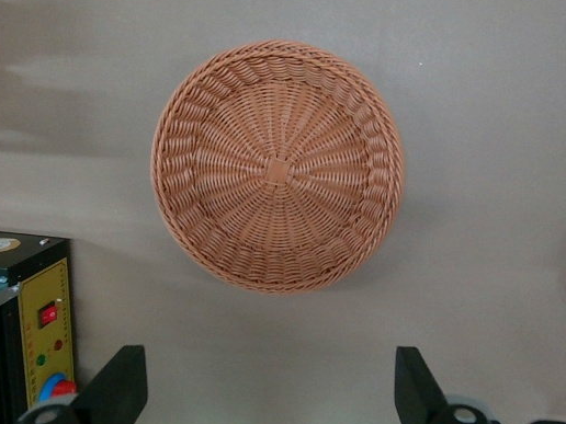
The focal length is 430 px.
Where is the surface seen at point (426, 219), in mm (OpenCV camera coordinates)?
(185, 10, 538)

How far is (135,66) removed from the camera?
21.09 inches

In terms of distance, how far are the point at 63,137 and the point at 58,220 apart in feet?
0.375

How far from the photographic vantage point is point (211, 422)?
64.5 cm

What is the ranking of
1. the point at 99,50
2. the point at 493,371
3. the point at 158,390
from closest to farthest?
the point at 99,50
the point at 493,371
the point at 158,390

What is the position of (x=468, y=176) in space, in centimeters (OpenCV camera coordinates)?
(23.3, -4.4, 52.1)

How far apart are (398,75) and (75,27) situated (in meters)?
0.398

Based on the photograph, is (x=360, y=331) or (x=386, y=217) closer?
(x=386, y=217)

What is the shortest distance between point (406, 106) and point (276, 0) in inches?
7.78

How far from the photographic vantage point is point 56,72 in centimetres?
54.9

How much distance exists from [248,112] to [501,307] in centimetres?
42.0

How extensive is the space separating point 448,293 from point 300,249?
208 millimetres

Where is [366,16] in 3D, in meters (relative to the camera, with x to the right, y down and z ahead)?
(0.098, -0.228, 0.492)

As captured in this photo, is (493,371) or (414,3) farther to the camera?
(493,371)

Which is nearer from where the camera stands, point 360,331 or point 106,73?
point 106,73

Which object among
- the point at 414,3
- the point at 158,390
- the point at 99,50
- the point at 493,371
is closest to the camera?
the point at 414,3

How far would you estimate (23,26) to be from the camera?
54.0 cm

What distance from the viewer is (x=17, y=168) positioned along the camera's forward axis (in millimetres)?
585

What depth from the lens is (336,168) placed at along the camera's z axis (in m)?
0.523

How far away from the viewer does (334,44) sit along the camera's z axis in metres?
0.503

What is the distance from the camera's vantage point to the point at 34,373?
0.543 m

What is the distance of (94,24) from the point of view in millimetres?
530

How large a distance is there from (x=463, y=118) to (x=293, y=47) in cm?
22.2
